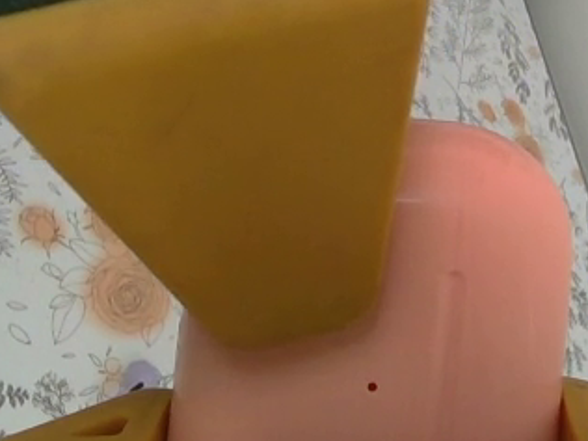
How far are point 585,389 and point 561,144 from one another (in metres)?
0.641

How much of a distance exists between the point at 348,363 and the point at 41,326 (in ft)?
1.022

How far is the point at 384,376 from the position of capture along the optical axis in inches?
3.10

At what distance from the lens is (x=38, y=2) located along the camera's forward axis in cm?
5.1

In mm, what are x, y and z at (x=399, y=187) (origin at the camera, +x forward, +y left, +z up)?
(79, -11, 4)

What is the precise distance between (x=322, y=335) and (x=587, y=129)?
2.447ft

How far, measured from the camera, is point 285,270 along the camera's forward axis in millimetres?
71

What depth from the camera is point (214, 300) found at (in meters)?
0.074

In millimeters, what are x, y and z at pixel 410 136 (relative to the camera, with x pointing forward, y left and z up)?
(83, -13, 10)

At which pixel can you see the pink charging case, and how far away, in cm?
(380,347), 7.9 cm

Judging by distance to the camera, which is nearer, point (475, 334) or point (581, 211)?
point (475, 334)

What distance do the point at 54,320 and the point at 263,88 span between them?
33.6 cm

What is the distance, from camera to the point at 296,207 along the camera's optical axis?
0.213 feet

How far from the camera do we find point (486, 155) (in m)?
0.082

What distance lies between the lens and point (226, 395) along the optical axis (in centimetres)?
8.2

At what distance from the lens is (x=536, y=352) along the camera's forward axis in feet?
0.263

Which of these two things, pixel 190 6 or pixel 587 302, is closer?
pixel 190 6

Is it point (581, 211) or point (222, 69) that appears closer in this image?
point (222, 69)
